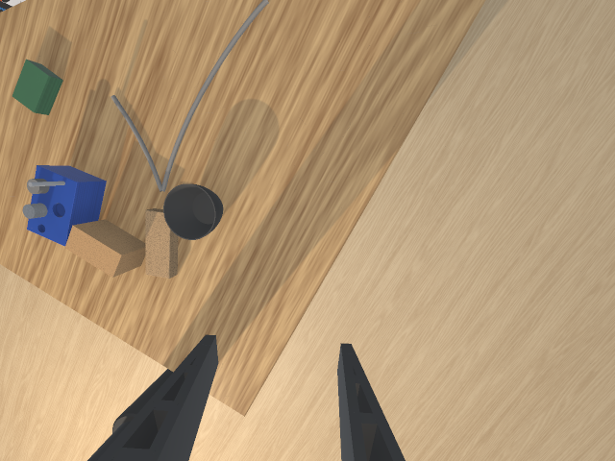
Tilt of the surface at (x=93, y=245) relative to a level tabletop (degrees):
1
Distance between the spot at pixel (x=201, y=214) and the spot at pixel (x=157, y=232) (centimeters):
6.9
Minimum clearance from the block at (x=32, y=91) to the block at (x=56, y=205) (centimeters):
7.9
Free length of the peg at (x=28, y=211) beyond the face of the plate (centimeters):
1.8
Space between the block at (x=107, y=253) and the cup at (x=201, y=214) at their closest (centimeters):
8.2
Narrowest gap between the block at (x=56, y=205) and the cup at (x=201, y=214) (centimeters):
13.3
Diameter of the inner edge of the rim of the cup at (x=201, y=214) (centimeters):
7.1
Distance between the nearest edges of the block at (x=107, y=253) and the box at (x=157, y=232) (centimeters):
0.9
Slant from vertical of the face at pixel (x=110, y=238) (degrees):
0
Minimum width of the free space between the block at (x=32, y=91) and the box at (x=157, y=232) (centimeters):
21.6
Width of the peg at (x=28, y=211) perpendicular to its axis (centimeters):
2.0
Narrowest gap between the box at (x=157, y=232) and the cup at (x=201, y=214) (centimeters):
1.6
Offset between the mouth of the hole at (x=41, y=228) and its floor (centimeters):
0.8
